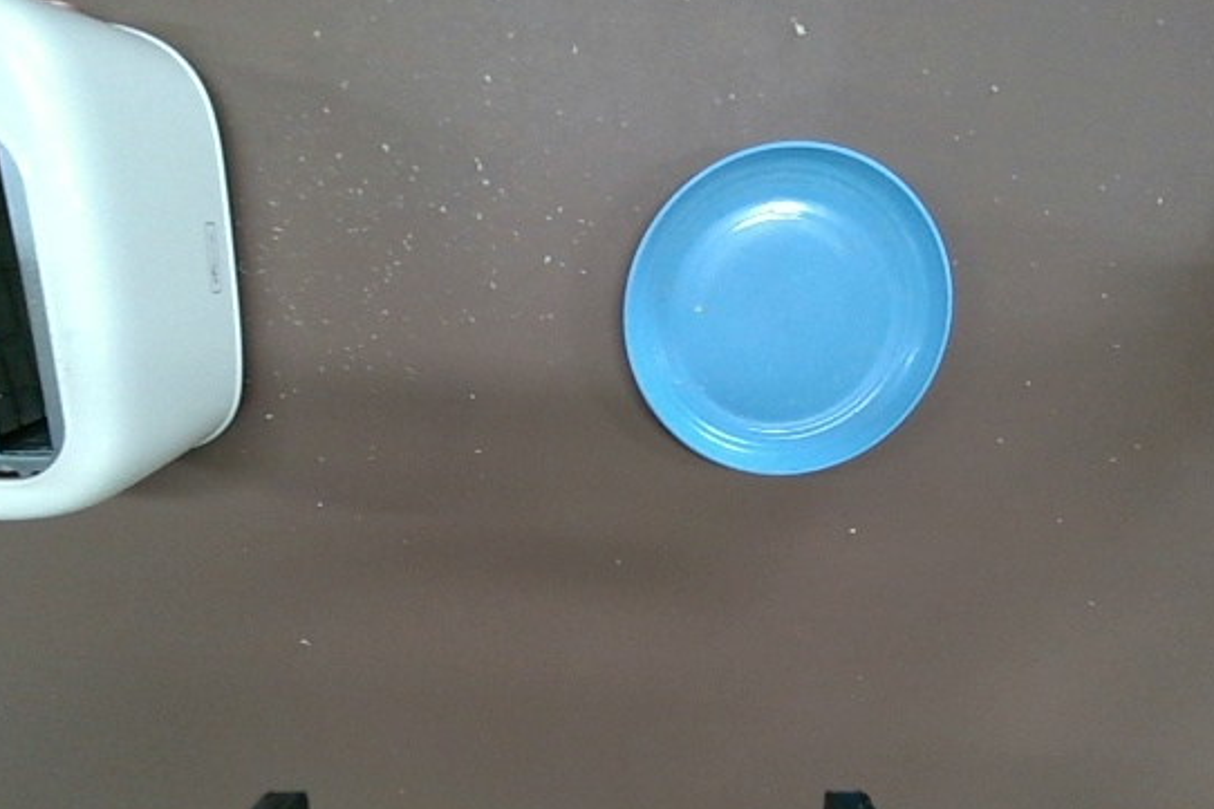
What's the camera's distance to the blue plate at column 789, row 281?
529 mm

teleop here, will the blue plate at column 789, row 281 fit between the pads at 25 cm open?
Yes

